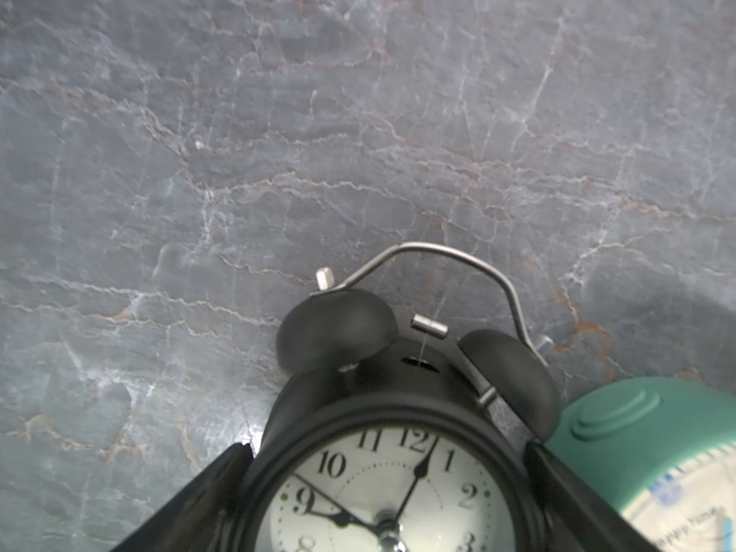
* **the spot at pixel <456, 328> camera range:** 0.118 meters
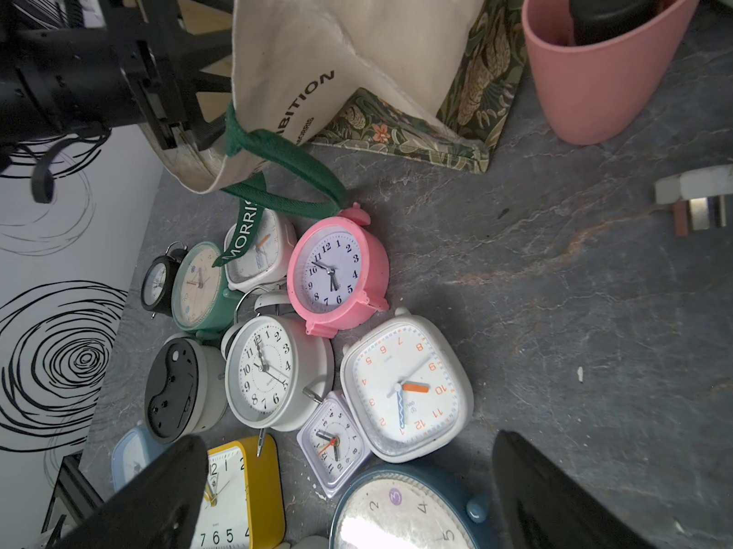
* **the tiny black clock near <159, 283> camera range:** 0.468 meters
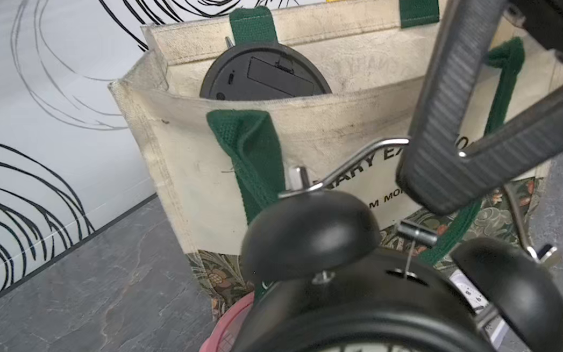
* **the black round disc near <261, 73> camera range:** 0.309 meters
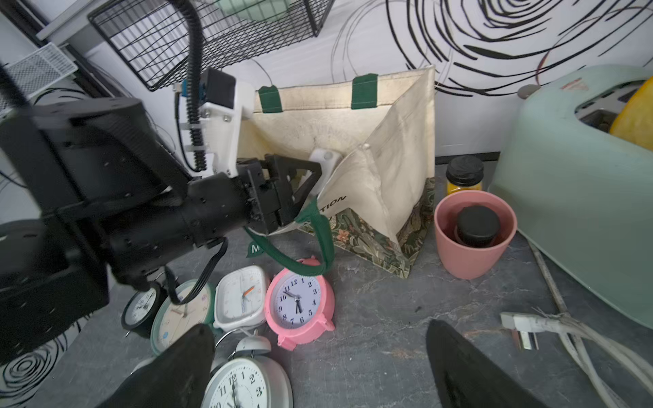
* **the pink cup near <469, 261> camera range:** 0.263 meters
